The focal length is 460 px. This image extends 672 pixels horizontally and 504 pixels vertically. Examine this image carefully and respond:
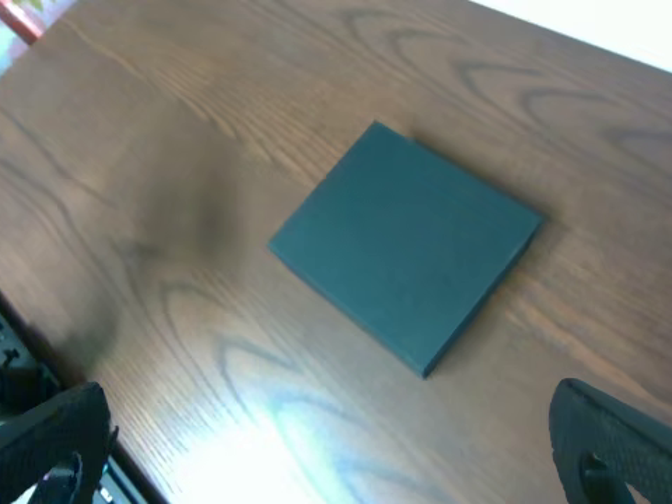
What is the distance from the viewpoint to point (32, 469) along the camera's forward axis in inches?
2.98

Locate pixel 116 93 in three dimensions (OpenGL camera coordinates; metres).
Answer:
(-0.358, 0.259, -0.725)

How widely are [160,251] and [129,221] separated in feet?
0.24

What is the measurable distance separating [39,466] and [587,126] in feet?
1.97

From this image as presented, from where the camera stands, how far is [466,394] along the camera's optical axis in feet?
1.52

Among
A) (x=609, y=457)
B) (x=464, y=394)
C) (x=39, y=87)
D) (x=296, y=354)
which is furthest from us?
(x=39, y=87)

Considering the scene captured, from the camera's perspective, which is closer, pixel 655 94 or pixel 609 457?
pixel 609 457

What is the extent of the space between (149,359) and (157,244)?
15.3 centimetres

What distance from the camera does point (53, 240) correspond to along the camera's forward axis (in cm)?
64.9

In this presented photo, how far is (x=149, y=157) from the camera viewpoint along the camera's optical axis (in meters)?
0.66

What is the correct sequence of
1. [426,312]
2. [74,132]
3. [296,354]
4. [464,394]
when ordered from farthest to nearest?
[74,132], [296,354], [464,394], [426,312]

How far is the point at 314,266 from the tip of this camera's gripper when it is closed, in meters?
0.36

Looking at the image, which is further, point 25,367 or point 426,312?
point 25,367

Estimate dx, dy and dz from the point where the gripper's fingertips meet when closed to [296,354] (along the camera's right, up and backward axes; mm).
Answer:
(-42, -82, -419)

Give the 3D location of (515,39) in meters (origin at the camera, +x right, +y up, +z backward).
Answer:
(0.235, 0.277, -0.596)

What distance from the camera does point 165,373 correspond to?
540 millimetres

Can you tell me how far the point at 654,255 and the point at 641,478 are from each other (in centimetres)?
49.4

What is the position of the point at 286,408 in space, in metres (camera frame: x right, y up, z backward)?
(-0.055, -0.171, -0.496)

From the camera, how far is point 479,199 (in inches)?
17.42

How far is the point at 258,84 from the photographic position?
0.66 m

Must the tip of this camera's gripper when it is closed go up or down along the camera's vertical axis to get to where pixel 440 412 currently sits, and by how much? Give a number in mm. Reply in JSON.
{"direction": "down", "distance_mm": 127}

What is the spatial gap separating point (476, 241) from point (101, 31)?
759 mm

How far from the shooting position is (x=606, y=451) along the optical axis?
0.242 feet

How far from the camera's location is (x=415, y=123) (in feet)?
1.92

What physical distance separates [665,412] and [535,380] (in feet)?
0.36

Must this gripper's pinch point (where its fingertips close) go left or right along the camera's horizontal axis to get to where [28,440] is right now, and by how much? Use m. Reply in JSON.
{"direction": "left", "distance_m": 0.049}

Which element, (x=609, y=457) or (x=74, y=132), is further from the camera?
(x=74, y=132)
